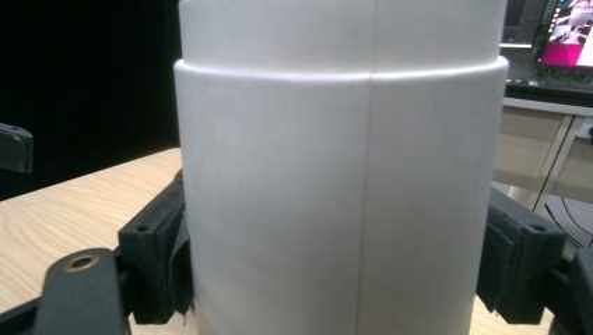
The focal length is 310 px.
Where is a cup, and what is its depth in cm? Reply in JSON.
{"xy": [336, 173], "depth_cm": 4.6}
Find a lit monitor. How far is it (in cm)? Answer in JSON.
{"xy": [567, 31], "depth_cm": 144.0}
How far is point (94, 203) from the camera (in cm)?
44.3
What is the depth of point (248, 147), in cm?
4.8
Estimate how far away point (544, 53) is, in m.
1.503
